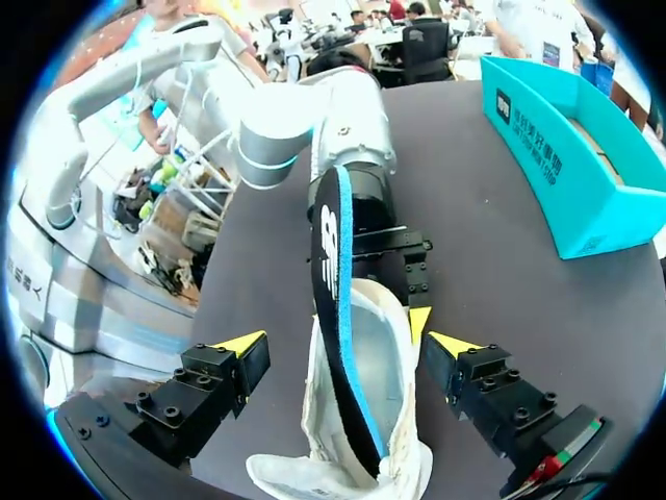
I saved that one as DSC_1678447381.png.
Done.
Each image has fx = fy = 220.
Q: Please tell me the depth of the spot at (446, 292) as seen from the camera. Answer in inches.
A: Approximately 9.1 inches.
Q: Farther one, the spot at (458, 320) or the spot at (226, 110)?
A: The spot at (226, 110).
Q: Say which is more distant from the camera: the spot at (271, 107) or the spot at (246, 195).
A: The spot at (246, 195).
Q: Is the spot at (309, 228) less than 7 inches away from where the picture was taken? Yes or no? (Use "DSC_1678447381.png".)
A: No.
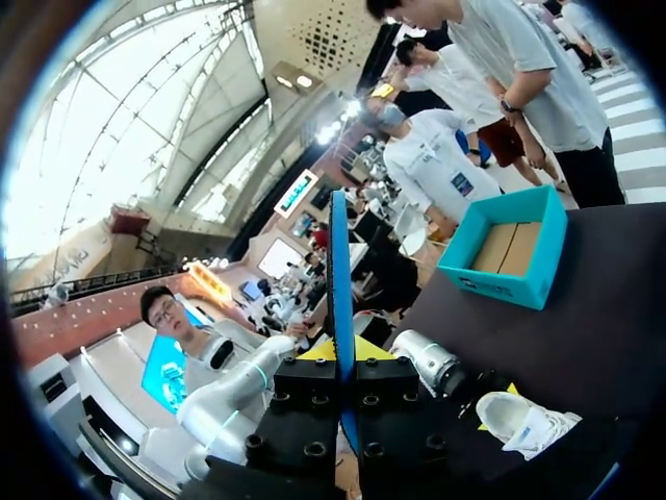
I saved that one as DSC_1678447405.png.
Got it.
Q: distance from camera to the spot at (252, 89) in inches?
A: Approximately 173.8 inches.
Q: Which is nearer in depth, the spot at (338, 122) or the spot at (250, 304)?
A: The spot at (250, 304).
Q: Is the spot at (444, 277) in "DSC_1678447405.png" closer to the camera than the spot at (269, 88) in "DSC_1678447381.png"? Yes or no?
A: No.
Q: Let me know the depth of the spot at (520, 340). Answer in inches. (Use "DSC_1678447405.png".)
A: Approximately 15.0 inches.
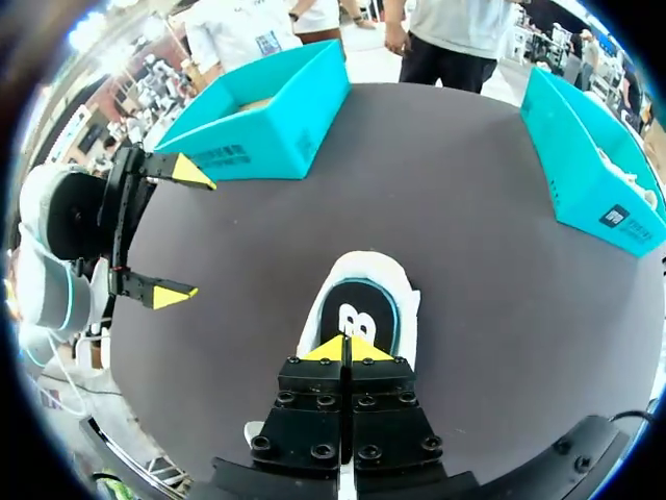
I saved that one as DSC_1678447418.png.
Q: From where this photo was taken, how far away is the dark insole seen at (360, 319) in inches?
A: Approximately 5.9 inches.
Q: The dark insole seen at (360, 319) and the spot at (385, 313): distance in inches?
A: Approximately 0.7 inches.
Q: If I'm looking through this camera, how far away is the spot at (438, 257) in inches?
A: Approximately 9.7 inches.
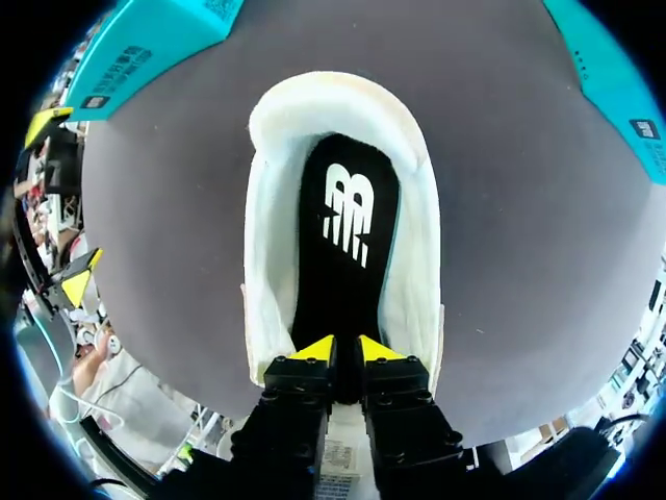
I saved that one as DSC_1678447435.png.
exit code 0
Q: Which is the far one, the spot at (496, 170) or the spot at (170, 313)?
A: The spot at (170, 313).
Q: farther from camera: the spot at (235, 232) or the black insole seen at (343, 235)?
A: The spot at (235, 232).
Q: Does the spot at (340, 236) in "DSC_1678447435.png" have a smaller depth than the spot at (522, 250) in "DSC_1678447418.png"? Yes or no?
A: Yes.
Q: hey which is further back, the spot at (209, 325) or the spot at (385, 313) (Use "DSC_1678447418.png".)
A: The spot at (209, 325).
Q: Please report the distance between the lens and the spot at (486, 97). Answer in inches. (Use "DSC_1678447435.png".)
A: Approximately 4.6 inches.
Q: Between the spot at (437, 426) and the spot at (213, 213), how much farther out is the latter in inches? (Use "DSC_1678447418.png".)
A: Approximately 7.0 inches.
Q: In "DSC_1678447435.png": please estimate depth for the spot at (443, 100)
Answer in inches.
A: Approximately 5.0 inches.
